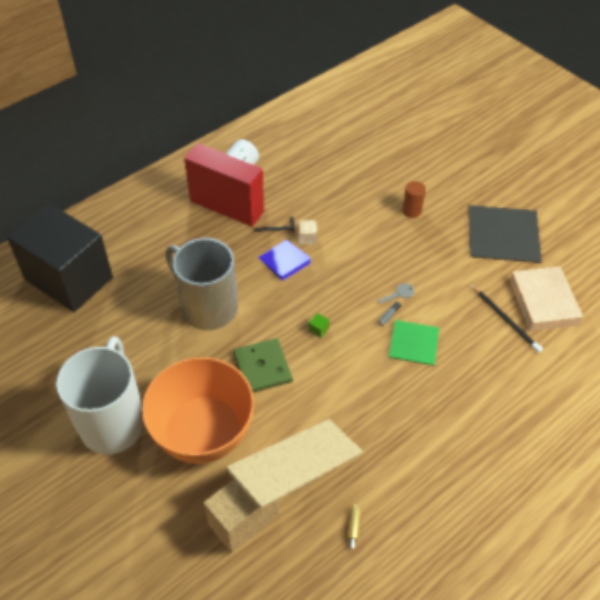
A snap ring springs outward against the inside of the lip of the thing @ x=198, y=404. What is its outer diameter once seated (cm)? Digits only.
12.9
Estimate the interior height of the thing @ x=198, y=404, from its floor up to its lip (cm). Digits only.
6.2
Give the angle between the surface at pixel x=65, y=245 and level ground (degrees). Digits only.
0
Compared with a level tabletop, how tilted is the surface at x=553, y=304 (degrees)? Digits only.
0
